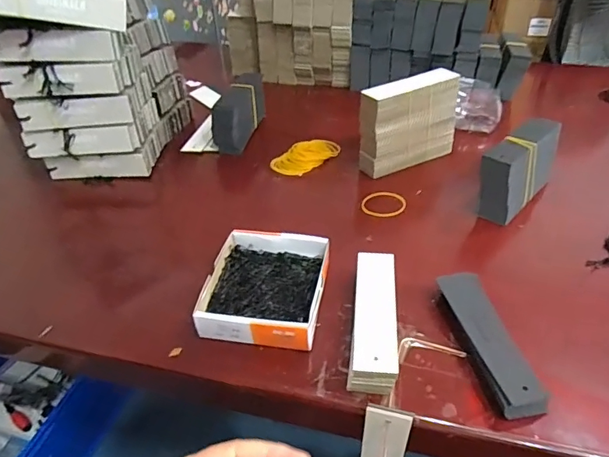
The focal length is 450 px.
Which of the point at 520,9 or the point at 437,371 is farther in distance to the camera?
the point at 520,9

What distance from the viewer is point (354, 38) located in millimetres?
742

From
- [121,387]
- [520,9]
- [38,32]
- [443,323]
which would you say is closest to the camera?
[443,323]

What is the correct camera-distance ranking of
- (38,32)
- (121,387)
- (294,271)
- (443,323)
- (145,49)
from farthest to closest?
(121,387), (145,49), (38,32), (294,271), (443,323)

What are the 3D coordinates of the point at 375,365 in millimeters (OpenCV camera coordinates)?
(52, 100, 333)

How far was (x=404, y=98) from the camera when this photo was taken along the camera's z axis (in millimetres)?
527

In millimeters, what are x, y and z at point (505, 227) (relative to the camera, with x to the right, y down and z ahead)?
(223, -2, 505)

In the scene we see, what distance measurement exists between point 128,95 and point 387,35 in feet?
1.38

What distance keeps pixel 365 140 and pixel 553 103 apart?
0.78m

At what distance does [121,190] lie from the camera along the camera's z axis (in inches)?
23.48

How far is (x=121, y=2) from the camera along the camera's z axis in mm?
480

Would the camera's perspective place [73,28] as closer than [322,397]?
No

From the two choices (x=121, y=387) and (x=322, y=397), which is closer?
(x=322, y=397)

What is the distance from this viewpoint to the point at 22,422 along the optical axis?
0.94 m

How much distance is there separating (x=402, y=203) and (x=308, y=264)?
0.513ft

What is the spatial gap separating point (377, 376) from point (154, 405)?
3.231 ft

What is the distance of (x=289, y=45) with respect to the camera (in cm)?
77.6

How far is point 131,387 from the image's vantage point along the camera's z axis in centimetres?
110.7

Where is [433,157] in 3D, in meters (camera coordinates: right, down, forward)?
(0.171, -0.095, 0.602)

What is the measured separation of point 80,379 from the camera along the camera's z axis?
939 mm

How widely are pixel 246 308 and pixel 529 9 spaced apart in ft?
8.18

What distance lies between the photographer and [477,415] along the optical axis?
1.076 feet

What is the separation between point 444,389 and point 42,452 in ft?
2.90
